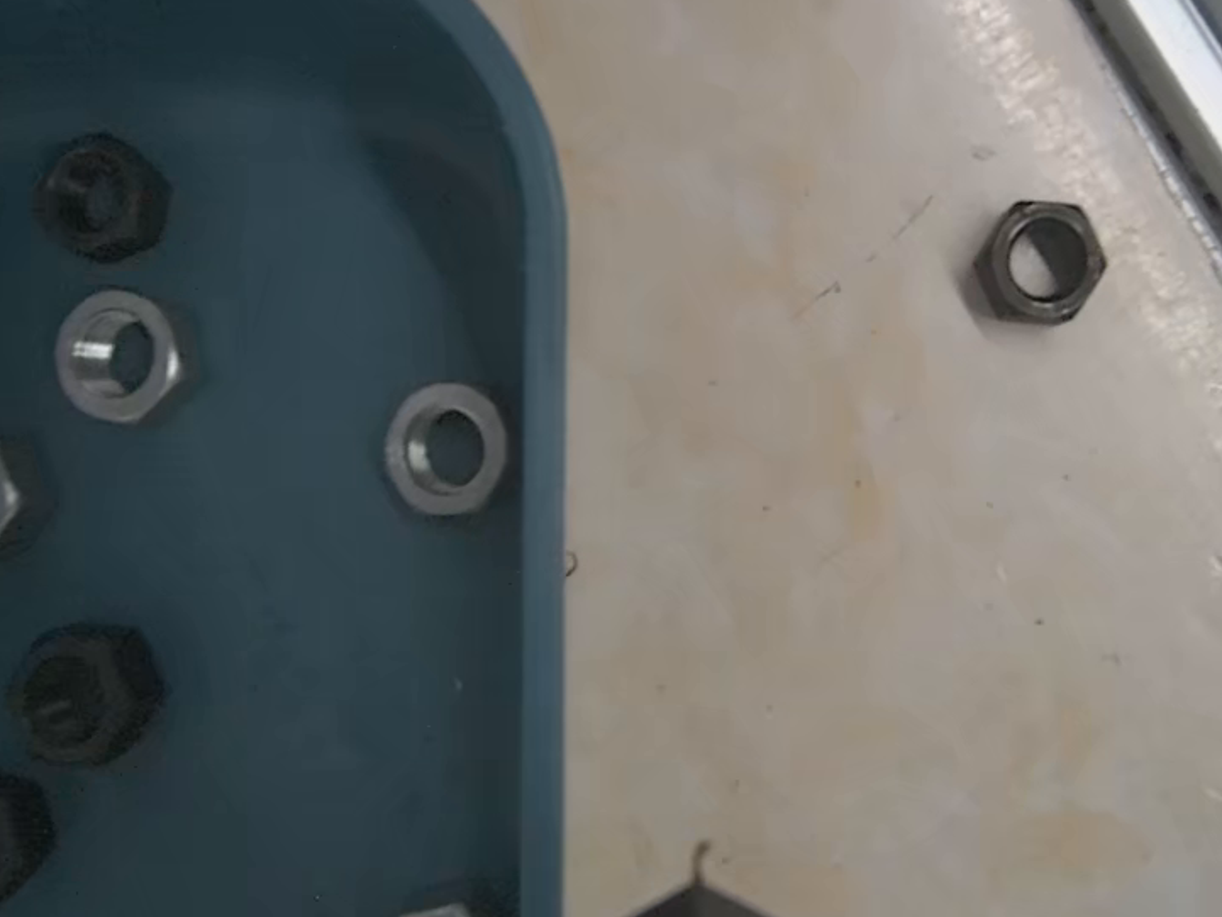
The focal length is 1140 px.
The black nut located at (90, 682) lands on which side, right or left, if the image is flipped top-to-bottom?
left
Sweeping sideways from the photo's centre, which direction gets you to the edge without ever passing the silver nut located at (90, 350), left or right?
right
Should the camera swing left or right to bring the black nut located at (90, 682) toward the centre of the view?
left
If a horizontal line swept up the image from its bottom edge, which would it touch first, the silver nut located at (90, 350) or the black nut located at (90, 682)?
the black nut
